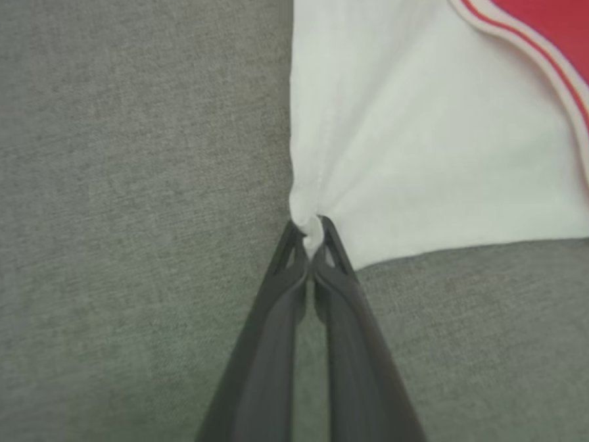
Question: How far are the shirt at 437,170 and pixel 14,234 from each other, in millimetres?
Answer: 152mm

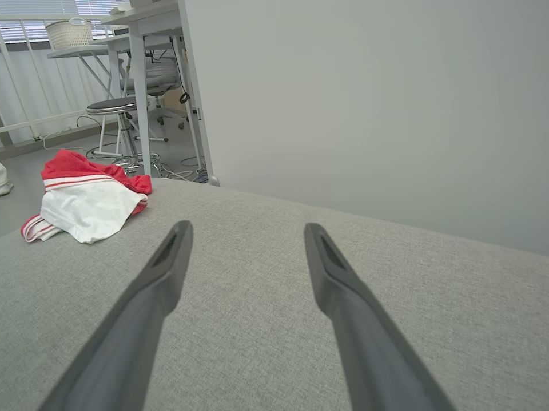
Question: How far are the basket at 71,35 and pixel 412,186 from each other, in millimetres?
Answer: 2122mm

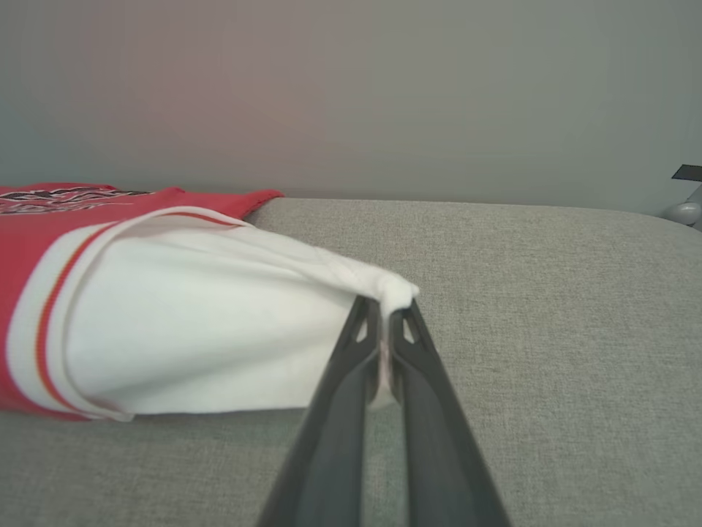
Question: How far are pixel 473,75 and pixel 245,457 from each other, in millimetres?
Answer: 348mm

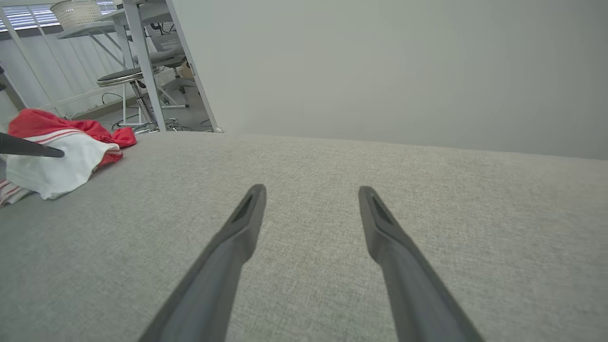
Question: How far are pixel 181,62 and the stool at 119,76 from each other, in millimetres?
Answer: 1263mm

